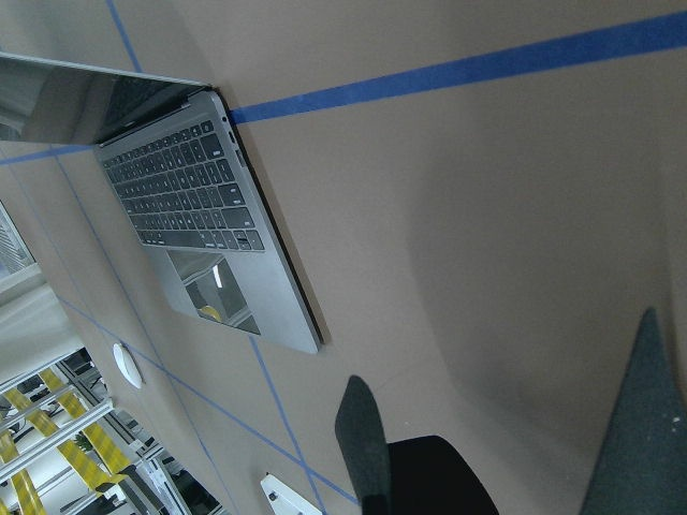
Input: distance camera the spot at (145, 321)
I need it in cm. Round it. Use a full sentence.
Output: The estimated depth of the spot at (145, 321) from the camera is 79 centimetres.
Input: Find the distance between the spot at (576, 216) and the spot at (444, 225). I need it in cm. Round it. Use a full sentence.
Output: The direct distance between the spot at (576, 216) and the spot at (444, 225) works out to 7 centimetres.
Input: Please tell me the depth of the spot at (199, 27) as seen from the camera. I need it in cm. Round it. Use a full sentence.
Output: The z-distance from the camera to the spot at (199, 27) is 32 centimetres.
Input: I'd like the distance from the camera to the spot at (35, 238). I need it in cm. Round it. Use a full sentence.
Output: The distance from the camera to the spot at (35, 238) is 117 centimetres.
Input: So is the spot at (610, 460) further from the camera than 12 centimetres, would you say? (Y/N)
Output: Y.
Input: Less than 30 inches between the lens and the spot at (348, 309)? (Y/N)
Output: Y.
